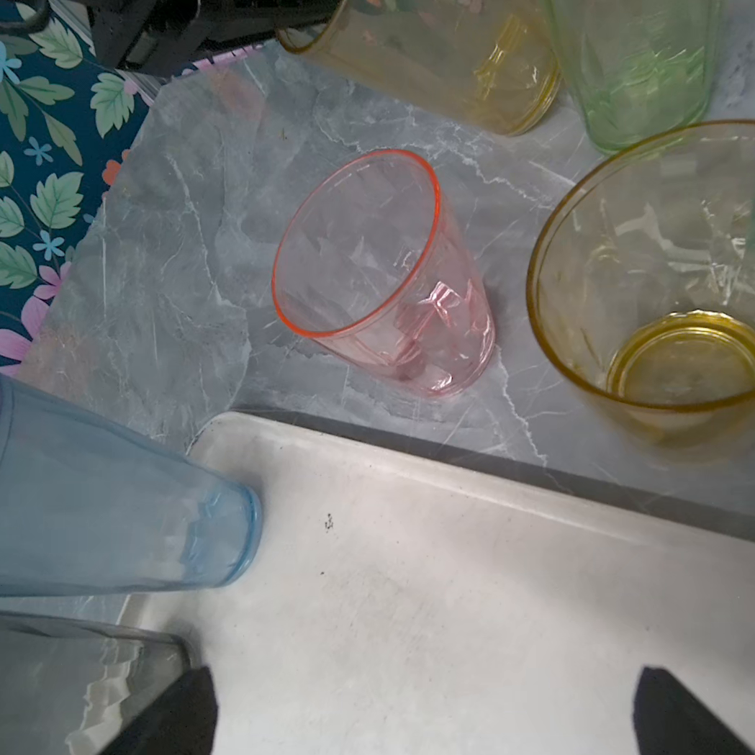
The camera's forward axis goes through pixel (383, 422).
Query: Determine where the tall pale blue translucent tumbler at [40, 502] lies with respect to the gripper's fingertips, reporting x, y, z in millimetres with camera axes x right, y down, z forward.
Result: (-145, -19, 92)
